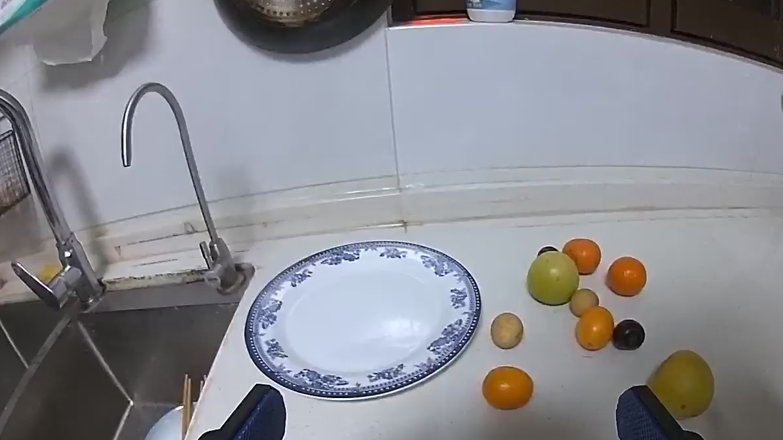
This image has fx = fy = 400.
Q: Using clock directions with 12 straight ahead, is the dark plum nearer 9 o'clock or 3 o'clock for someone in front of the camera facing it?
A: 9 o'clock
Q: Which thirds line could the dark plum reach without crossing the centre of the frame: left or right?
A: right
